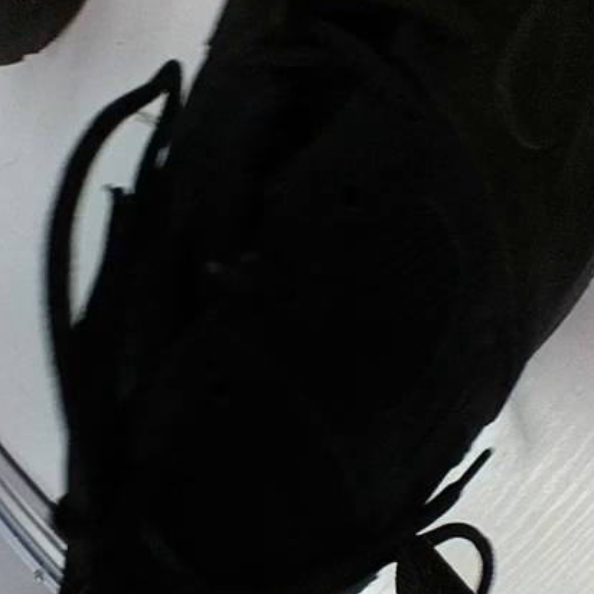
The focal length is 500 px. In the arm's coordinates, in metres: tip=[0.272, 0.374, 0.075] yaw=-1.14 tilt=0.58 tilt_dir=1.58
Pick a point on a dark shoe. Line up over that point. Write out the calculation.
Dark shoe: pixel (391, 182)
Going straight down, the gripper lands at: (287, 557)
Offset right in the image ≈ 0.018 m
Offset up in the image ≈ 0.073 m
Image right, in the arm's axes = (cos(yaw), sin(yaw)) = (cos(-1.14), sin(-1.14)) = (0.418, -0.909)
Image up, in the arm's axes = (-sin(yaw), cos(yaw)) = (0.909, 0.418)
Move = offset right × image right + offset up × image up = 0.018 × (0.418, -0.909) + 0.073 × (0.909, 0.418) = (0.074, 0.014) m
Target = tip + move = (0.272, 0.374) + (0.074, 0.014) = (0.346, 0.388) m
Distance to move = √(0.074² + 0.014²) = 0.075 m
Lined up before moving (within 0.02 m)? 0.075 ≥ 0.02, so no
